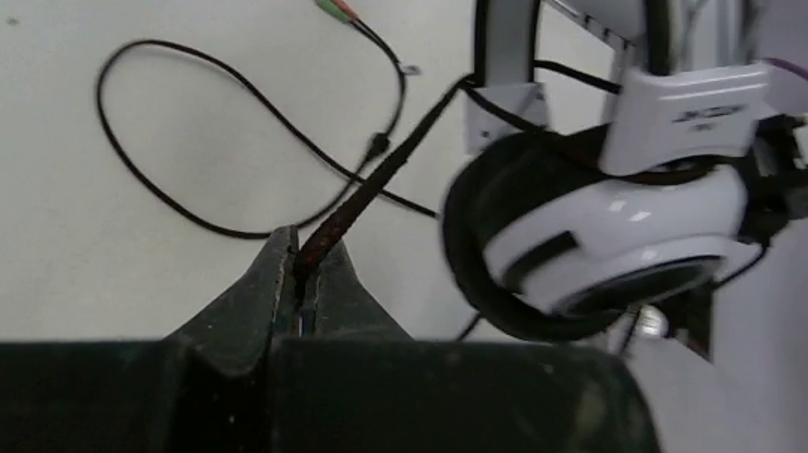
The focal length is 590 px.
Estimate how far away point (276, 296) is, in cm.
9.7
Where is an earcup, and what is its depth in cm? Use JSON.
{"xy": [513, 177], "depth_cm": 23.1}
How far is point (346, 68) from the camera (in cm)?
51.8
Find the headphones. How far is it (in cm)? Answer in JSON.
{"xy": [590, 225], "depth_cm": 21.2}
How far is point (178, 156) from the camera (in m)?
0.42
